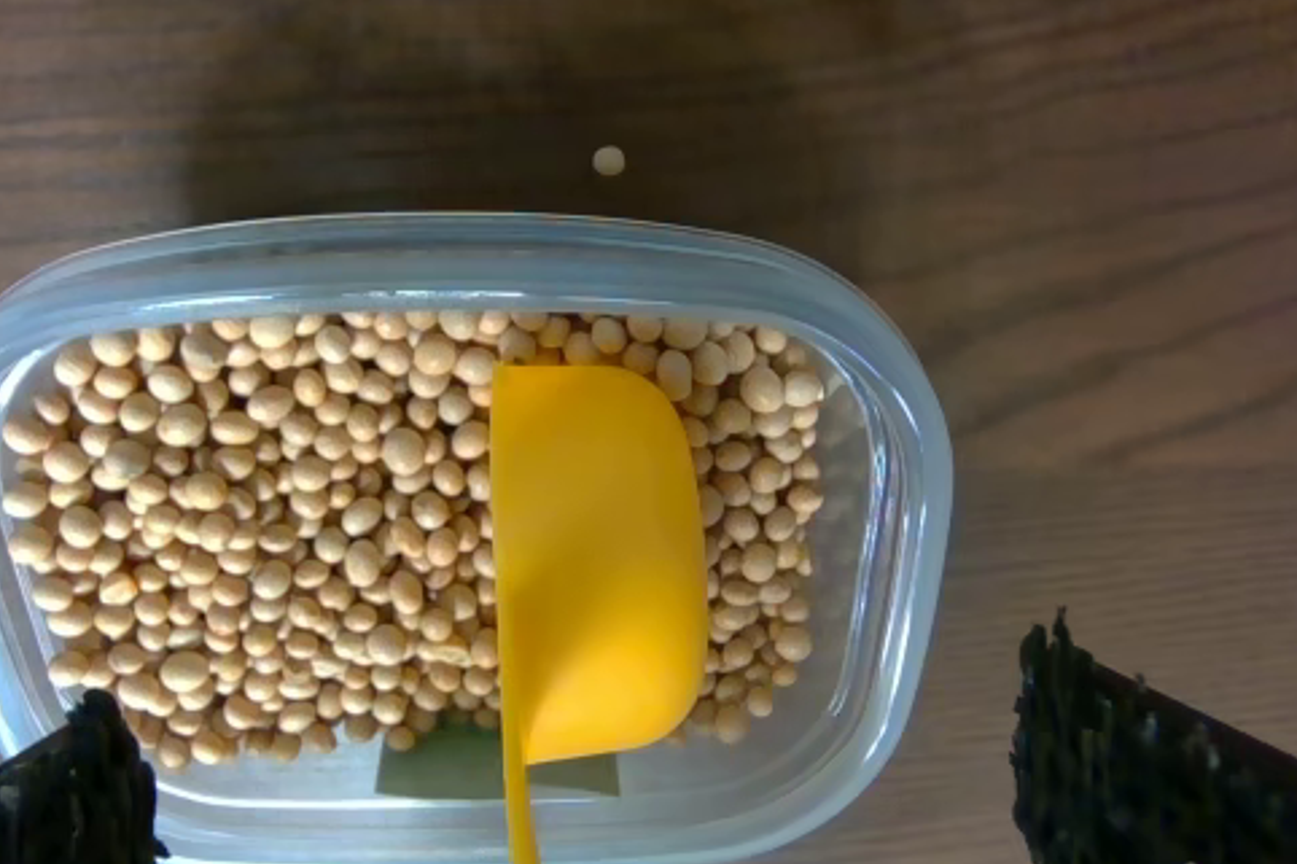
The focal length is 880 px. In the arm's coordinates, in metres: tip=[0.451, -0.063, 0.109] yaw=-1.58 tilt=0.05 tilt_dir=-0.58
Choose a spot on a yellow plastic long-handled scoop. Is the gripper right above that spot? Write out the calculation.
Yellow plastic long-handled scoop: at (596, 504)
Where the gripper would land: (542, 574)
Error right in the image ≈ 0.008 m
Error up in the image ≈ 0.009 m
Image right, in the arm's axes = (cos(yaw), sin(yaw)) = (cos(-1.58), sin(-1.58)) = (-0.009, -1.000)
Image up, in the arm's axes = (-sin(yaw), cos(yaw)) = (1.000, -0.009)
Move = error right · image right + error up · image up = 0.008 · (-0.009, -1.000) + 0.009 · (1.000, -0.009) = (0.009, -0.008) m
New position = tip + move = (0.451, -0.063) + (0.009, -0.008) = (0.460, -0.071) m
Distance to move = √(0.009² + (-0.008)²) = 0.012 m
Lined up (within 0.02 m)? 0.012 < 0.02, so yes
